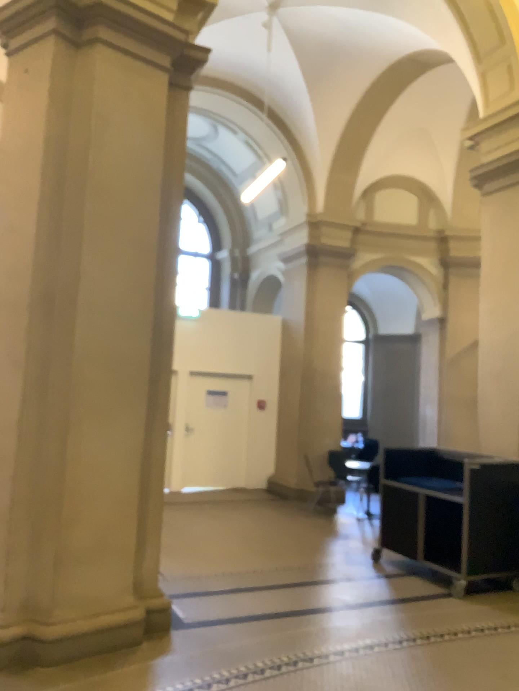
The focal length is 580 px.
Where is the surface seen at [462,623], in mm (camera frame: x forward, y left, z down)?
(4355, -1521, 2135)

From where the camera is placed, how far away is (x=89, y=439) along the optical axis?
376cm

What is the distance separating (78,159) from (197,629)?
326 cm

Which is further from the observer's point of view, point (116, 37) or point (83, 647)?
point (116, 37)

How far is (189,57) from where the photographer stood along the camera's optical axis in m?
4.36

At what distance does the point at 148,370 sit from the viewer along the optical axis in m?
4.01

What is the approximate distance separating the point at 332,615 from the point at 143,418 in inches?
81.4

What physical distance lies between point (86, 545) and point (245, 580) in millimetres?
1725

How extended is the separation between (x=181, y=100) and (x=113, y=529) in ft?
10.3

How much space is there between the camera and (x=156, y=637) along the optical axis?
12.6 ft

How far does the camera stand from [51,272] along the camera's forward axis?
3766 millimetres

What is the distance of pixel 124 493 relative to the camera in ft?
12.8

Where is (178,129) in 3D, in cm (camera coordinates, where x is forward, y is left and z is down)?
(437, 60, -156)

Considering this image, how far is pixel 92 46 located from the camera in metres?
3.88

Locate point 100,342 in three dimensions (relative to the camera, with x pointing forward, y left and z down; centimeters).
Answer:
(383, 104, 3)

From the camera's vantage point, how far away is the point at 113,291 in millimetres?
3908

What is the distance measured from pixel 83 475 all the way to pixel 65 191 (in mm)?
1832

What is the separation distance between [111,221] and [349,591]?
3517 millimetres

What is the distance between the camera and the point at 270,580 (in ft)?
16.3
